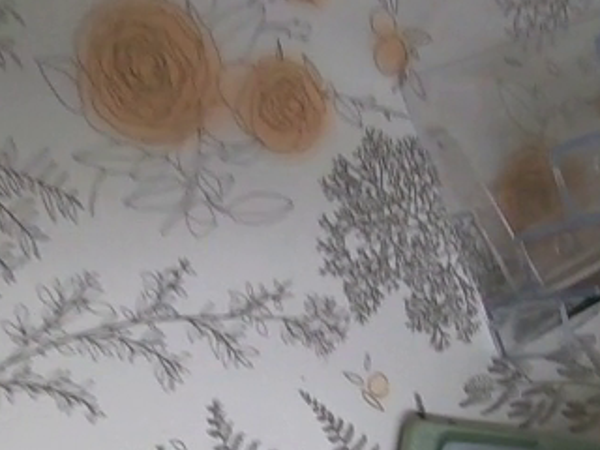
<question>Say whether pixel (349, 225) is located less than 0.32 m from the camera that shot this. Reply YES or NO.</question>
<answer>YES</answer>
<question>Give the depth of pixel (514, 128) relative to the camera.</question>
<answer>about 0.263 m</answer>
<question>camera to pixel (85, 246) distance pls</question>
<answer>about 0.183 m</answer>
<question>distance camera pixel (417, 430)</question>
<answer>about 0.234 m</answer>
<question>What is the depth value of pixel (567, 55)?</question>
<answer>about 0.278 m</answer>
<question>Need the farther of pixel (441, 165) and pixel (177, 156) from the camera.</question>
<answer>pixel (441, 165)</answer>
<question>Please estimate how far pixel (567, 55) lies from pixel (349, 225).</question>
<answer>about 0.112 m</answer>
